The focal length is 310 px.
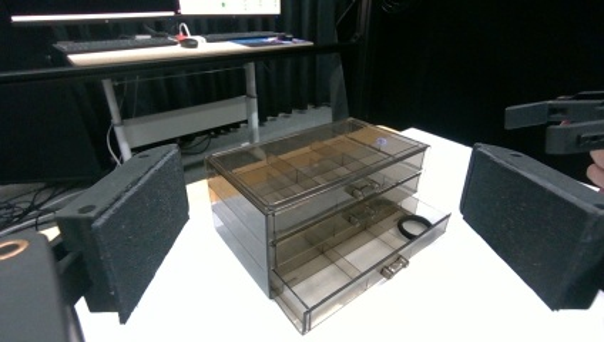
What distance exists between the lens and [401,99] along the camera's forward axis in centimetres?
138.4

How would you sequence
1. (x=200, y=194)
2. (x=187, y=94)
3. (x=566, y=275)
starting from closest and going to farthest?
1. (x=566, y=275)
2. (x=200, y=194)
3. (x=187, y=94)

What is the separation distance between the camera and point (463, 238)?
1.239 ft

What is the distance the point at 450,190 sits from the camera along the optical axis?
478 mm

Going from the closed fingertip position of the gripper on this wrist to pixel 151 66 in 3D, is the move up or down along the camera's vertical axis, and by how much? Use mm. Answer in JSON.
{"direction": "up", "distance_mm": 325}

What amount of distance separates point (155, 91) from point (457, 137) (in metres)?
1.767

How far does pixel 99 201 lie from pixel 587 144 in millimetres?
331

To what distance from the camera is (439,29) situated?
1.119 m

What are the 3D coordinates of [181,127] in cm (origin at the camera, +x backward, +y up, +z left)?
(-173.7, 24.6, 67.8)

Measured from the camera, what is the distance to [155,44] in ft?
4.298

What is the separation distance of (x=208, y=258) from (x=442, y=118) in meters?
1.106

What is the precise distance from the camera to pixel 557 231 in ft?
0.204

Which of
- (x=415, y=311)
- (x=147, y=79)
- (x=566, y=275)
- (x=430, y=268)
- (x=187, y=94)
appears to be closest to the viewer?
(x=566, y=275)

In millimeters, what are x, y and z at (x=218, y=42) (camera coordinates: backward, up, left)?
(-1483, 622, 402)

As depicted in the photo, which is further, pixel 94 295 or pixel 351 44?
pixel 351 44

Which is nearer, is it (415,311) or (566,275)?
(566,275)

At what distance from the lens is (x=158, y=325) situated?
27.1 centimetres

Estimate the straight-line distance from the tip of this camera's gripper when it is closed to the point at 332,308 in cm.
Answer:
20.3

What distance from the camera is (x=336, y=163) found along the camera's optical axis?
1.281 ft

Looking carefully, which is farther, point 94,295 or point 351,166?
point 351,166

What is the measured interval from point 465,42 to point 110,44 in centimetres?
133.9

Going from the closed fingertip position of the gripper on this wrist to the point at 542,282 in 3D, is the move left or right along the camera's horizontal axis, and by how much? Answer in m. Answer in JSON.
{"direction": "right", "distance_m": 0.042}

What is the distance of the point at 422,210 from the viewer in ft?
1.412

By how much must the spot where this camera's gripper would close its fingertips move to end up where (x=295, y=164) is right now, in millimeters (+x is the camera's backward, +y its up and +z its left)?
(-283, 10, 18)

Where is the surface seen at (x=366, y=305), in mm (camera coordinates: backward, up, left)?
(-292, -127, -61)

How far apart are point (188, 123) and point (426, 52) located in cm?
126.9

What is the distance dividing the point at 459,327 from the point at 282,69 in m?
2.431
